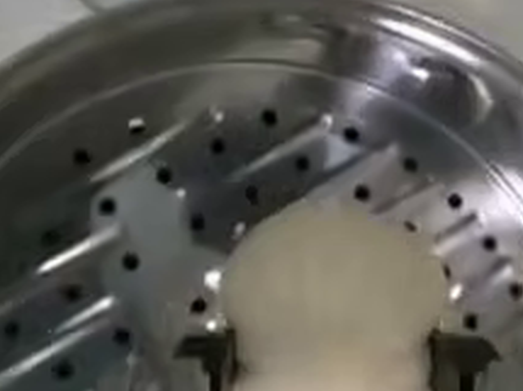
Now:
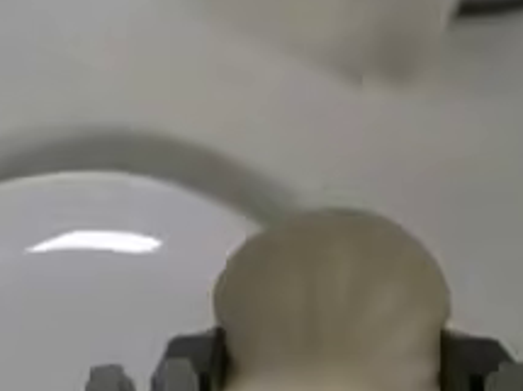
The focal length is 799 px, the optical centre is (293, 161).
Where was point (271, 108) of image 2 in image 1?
out of view
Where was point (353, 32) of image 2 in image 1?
out of view
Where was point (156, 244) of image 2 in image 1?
out of view
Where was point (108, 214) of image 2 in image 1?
out of view
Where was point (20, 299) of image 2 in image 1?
out of view
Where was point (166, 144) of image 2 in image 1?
out of view
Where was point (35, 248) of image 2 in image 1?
out of view
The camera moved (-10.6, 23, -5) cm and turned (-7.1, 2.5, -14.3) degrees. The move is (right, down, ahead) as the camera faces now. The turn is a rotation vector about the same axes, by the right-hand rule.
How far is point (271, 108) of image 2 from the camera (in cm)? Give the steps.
In image 1: out of view, so can't triangulate
Depth ≈ 48.9 cm
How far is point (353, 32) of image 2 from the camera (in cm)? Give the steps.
In image 1: out of view, so can't triangulate
Depth ≈ 50.2 cm
